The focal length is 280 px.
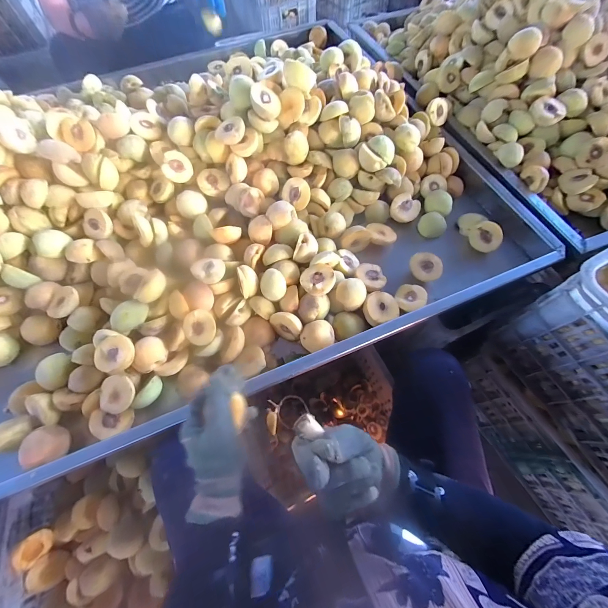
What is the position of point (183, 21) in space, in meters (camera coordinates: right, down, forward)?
(-0.489, -1.145, 1.150)

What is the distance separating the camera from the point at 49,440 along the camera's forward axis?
17.08 inches

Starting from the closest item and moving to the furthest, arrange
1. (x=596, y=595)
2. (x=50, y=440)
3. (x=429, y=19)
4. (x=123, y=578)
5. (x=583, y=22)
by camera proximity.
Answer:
(x=596, y=595) < (x=50, y=440) < (x=123, y=578) < (x=583, y=22) < (x=429, y=19)

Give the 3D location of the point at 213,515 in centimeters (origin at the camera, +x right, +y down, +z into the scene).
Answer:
(-9.3, 21.7, 29.2)

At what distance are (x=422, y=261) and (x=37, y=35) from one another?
6.739 feet

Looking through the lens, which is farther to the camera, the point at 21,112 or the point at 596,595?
the point at 21,112

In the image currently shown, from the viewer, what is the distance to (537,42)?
0.598 m

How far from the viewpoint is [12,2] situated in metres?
1.232

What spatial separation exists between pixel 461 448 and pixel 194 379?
1.429ft

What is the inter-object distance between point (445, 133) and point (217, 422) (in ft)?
2.674

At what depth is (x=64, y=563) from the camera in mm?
558

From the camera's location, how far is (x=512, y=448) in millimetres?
735

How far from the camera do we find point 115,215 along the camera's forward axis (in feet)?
1.929

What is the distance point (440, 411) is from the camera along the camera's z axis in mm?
455

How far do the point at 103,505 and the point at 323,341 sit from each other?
0.551 metres

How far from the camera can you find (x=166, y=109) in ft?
2.172

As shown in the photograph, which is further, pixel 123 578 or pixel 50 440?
pixel 123 578

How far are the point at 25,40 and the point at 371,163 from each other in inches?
73.32

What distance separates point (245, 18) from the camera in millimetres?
1680

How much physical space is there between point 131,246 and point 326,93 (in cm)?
54.7

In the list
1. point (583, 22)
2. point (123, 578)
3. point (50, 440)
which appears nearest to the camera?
point (50, 440)

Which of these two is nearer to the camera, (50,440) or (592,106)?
(50,440)

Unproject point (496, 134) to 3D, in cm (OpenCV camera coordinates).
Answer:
(45.0, -39.6, 66.2)
